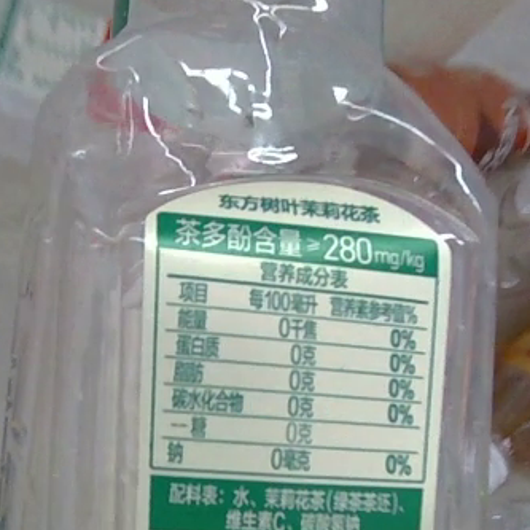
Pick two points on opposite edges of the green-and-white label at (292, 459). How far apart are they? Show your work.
Actual size ≈ 3.1 cm
Opposite edges: (142, 455), (436, 464)
Apparent size = sqrt((436 - 142)^2 + (464 - 455)^2) = 294 px
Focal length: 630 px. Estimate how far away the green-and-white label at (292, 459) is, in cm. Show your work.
Distance = focal length * actual size / apparent size = 630 * 3.1 / 294 = 6.6 cm
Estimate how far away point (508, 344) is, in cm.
27.8
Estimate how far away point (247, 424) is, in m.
0.062
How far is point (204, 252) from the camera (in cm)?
6.2
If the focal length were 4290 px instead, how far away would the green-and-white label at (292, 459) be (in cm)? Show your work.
Distance = focal length * actual size / apparent size = 4290 * 3.1 / 294 = 45.2 cm
